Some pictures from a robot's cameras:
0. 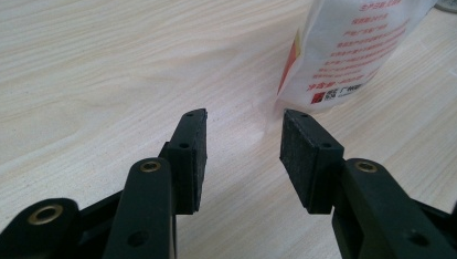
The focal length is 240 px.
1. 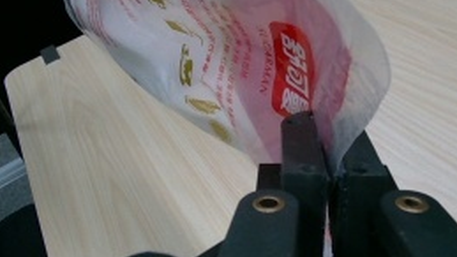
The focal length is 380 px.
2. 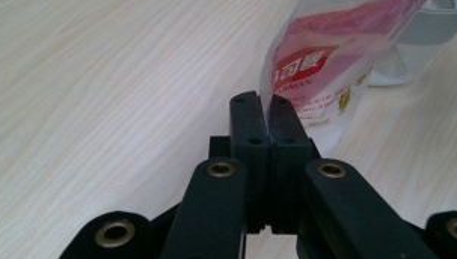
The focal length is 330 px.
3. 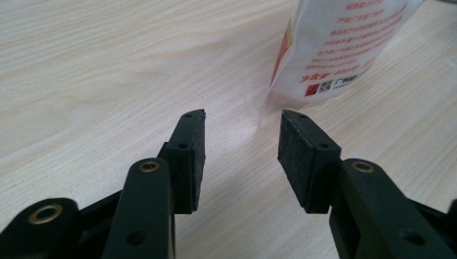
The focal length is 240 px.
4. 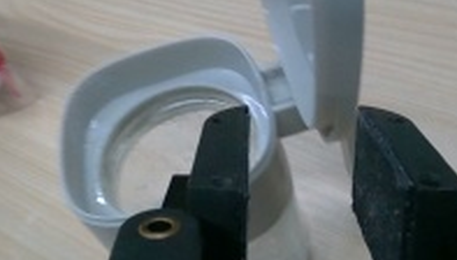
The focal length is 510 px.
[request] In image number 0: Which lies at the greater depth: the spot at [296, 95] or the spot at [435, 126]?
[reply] the spot at [435, 126]
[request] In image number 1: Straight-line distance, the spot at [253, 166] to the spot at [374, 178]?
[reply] approximately 10.2in
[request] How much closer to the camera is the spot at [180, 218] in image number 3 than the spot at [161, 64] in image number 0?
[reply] 2.2in
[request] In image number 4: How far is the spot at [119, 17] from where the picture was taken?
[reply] approximately 15.2in
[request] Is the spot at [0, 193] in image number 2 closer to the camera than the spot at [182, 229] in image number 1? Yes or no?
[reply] yes
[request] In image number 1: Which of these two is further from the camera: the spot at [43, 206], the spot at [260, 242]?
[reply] the spot at [43, 206]
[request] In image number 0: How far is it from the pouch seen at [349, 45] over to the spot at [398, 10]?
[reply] approximately 0.9in
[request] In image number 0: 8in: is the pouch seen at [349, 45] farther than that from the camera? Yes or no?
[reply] no
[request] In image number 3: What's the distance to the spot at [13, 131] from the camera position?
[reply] approximately 5.3in
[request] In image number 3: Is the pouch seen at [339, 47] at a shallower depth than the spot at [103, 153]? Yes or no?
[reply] yes
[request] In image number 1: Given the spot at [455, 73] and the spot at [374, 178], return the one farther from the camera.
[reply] the spot at [455, 73]
